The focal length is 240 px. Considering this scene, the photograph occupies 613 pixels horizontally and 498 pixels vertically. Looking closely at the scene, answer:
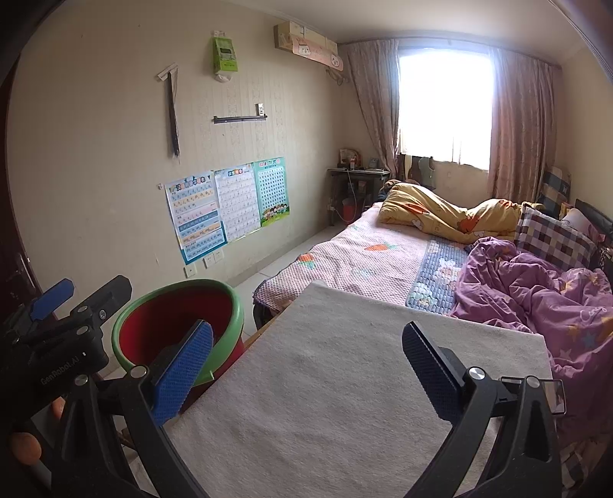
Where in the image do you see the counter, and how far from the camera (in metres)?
[345, 383], 0.286 metres

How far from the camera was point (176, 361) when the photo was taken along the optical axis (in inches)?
2.93

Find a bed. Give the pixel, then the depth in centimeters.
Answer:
[364,257], 125.8 centimeters

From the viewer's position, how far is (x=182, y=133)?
1.212m

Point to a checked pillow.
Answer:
(551, 238)

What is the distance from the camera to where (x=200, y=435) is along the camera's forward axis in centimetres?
21.1

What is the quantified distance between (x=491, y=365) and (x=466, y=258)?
1119 mm

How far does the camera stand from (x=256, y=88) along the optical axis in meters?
1.538

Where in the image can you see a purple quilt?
[536,291]

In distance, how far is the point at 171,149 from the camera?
1.183 meters

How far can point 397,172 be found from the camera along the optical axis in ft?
8.374

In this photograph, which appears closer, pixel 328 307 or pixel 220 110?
pixel 328 307

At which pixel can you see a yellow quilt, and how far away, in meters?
(441, 215), 1.435 meters

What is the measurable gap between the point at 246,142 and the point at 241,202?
0.492m

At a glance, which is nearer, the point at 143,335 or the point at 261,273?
the point at 143,335

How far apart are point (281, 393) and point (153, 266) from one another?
1.386 m

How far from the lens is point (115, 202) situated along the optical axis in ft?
3.233

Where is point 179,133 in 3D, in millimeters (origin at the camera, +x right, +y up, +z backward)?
(-809, 786, -1187)

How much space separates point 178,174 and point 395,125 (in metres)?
2.314

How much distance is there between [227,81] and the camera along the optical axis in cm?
131.3

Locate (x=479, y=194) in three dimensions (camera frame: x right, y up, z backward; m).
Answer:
(1.969, 0.726, -2.086)
